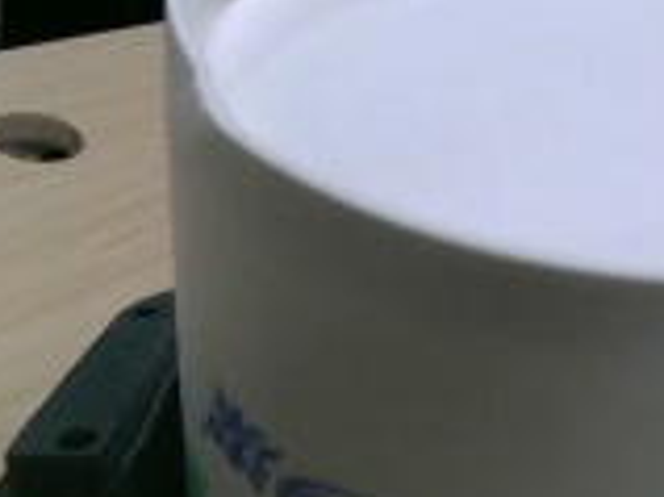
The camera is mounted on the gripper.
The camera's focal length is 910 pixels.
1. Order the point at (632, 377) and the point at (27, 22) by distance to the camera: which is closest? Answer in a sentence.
It looks like the point at (632, 377) is nearer.
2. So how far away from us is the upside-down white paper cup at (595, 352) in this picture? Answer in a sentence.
The upside-down white paper cup at (595, 352) sits about 1.9 inches away.
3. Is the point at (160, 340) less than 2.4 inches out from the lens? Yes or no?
no
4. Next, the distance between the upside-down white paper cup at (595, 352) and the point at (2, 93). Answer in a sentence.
I'd say 20.1 inches.
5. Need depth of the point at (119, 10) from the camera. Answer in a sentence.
The camera is 61.1 inches from the point at (119, 10).
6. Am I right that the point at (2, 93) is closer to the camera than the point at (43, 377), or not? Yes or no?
no
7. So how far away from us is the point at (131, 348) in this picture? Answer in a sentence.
The point at (131, 348) sits about 3.4 inches away.
